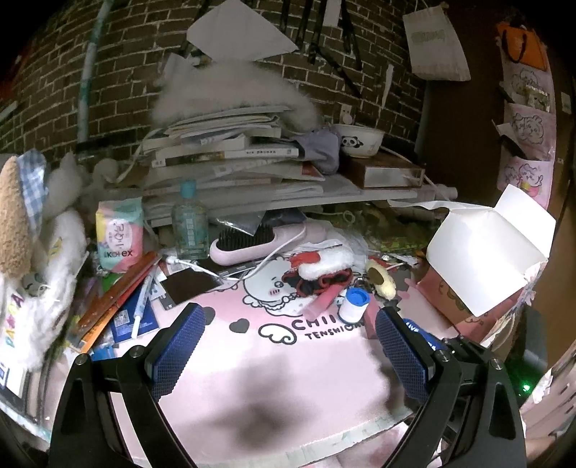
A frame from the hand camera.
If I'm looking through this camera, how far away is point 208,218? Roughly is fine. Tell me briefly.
About 30cm from the camera.
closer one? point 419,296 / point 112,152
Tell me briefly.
Pretty sure it's point 419,296.
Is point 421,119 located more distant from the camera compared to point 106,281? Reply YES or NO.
YES
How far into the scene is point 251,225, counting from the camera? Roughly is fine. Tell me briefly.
About 30cm from the camera.
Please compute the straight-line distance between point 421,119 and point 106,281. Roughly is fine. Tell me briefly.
Roughly 107cm in a straight line.
